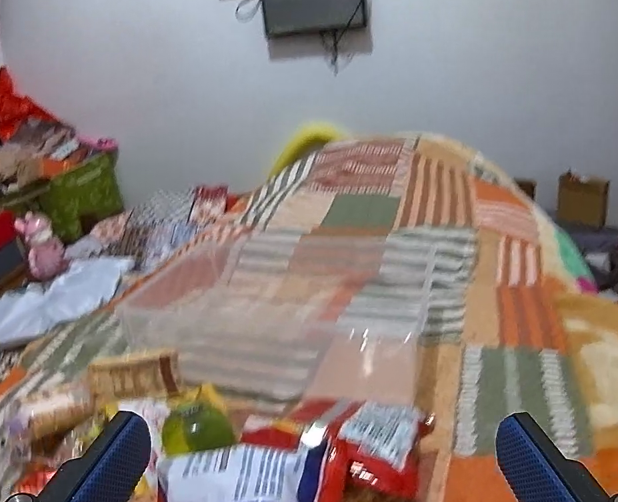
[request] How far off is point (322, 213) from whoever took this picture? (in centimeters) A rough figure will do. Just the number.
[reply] 66
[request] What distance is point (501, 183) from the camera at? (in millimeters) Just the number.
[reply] 803
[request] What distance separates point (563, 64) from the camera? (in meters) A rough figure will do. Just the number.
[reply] 1.36
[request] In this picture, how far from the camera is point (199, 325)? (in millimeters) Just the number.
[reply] 311
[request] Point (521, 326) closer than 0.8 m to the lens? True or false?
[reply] True
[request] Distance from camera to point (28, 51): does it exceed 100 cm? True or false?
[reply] True
